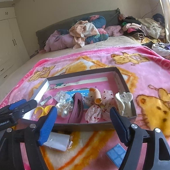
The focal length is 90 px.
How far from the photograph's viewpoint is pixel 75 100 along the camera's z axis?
0.22m

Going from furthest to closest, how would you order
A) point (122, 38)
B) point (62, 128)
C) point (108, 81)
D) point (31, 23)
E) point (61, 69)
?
point (31, 23) → point (122, 38) → point (61, 69) → point (108, 81) → point (62, 128)

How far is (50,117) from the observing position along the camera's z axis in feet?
0.30

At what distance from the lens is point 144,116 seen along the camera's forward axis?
6.44 inches

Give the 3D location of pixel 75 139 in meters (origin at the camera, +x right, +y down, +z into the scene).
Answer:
(-0.020, 0.121, 0.171)

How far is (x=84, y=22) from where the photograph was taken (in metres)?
1.04

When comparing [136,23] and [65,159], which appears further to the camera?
[136,23]

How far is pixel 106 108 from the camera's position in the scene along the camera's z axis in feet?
0.62

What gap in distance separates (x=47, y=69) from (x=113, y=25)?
5.647 ft

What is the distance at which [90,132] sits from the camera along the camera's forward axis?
17.6 cm

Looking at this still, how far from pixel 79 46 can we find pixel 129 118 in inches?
41.36

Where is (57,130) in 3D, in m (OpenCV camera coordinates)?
(-0.066, 0.109, 0.188)

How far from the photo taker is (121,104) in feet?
0.56

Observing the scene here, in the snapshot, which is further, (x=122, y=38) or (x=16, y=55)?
(x=16, y=55)

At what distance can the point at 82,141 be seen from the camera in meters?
0.17

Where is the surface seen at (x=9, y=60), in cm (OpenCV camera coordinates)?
(-209.6, -69.8, 172.3)

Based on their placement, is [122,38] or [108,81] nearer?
[108,81]

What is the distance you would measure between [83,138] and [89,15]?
7.193ft

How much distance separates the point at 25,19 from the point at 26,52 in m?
1.12

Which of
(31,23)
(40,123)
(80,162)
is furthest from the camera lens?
(31,23)

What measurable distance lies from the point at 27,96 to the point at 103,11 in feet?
7.11

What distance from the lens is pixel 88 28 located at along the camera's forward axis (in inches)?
39.94

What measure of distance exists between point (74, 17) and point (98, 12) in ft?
1.83
